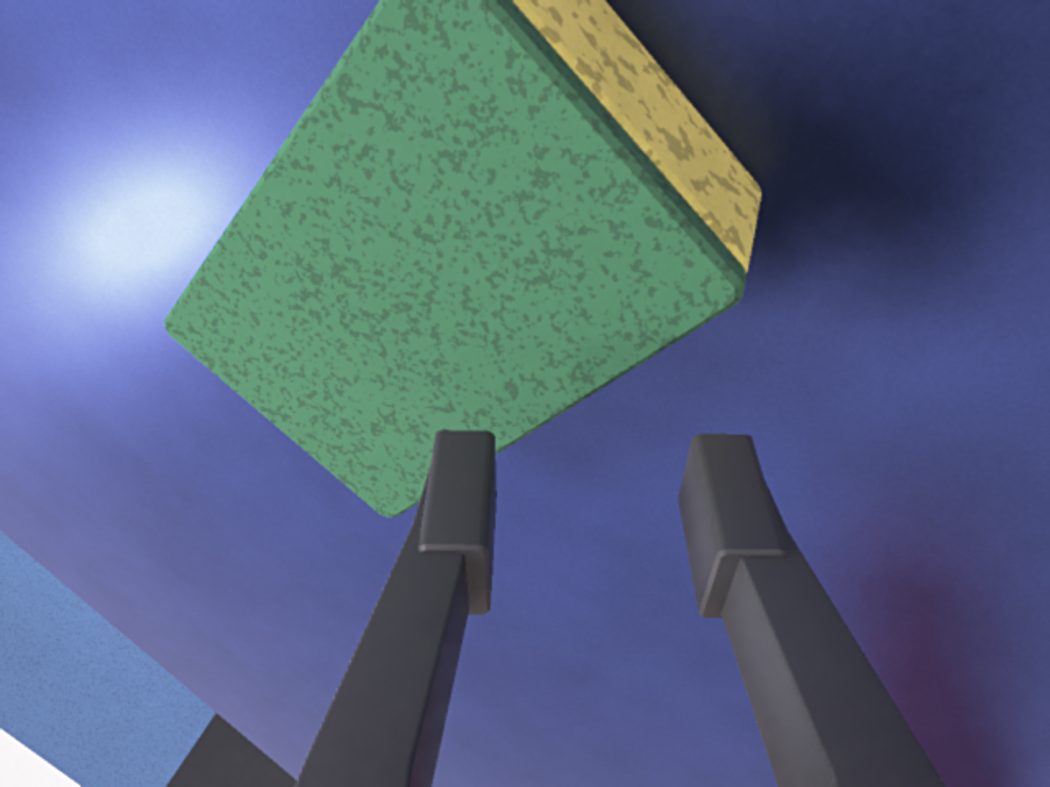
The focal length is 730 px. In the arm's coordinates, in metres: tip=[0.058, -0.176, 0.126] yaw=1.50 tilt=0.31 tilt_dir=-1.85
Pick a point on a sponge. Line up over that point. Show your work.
Sponge: at (468, 236)
Spot straight below the gripper: (642, 323)
Offset right in the image ~ -0.021 m
Offset up in the image ~ 0.033 m
Image right, in the arm's axes = (cos(yaw), sin(yaw)) = (cos(1.50), sin(1.50)) = (0.071, 0.997)
Image up, in the arm's axes = (-sin(yaw), cos(yaw)) = (-0.997, 0.071)
Move = offset right * image right + offset up * image up = -0.021 * (0.071, 0.997) + 0.033 * (-0.997, 0.071) = (-0.034, -0.019) m
Target = tip + move = (0.058, -0.176) + (-0.034, -0.019) = (0.024, -0.195) m
Distance to move = sqrt((-0.034)**2 + (-0.019)**2) = 0.039 m
Lined up before the move (within 0.02 m)? 0.039 >= 0.02, so no
